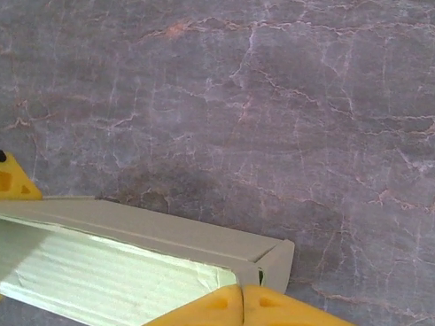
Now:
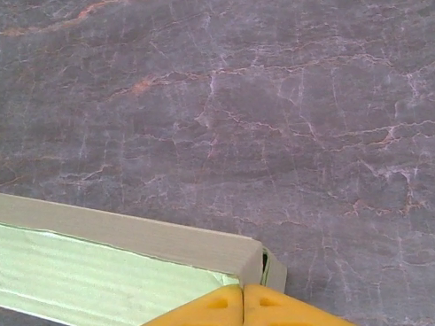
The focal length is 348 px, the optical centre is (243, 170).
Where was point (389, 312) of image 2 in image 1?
[392, 301]
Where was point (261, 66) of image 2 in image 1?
[308, 24]
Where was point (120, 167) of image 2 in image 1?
[150, 119]
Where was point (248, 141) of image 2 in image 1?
[282, 109]
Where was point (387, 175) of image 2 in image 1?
[421, 169]
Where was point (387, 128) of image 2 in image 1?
[433, 118]
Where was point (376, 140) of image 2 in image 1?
[418, 129]
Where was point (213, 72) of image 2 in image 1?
[254, 23]
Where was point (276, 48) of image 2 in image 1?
[328, 3]
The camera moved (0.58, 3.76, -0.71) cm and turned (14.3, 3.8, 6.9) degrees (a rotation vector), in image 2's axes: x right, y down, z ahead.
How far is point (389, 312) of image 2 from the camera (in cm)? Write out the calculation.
Same point in image 1: (392, 301)
Lens distortion: small
Without the rotation = (392, 301) rotated by (-14.3, -3.8, -6.9) degrees = (404, 386)
Shift in y = 386 - 312 = 74 px
Pixels from centre = 386 - 170 = 216 px
Depth = (focal length * move down - pixels from centre * move ahead) / shift = (348 * 3.76 - 216 * (-0.71)) / 74 = (1308.48 - (-153.36)) / 74 = 1461.84 / 74 = 19.8 cm
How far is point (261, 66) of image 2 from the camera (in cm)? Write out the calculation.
Same point in image 1: (308, 24)
Lens distortion: small
Without the rotation = (308, 24) rotated by (-14.3, -3.8, -6.9) degrees = (269, 114)
Shift in y = 114 - 66 = 48 px
Pixels from centre = 114 - 170 = -56 px
Depth = (focal length * move down - pixels from centre * move ahead) / shift = (348 * 3.76 - (-56) * (-0.71)) / 48 = (1308.48 - 39.76) / 48 = 1268.72 / 48 = 26.4 cm
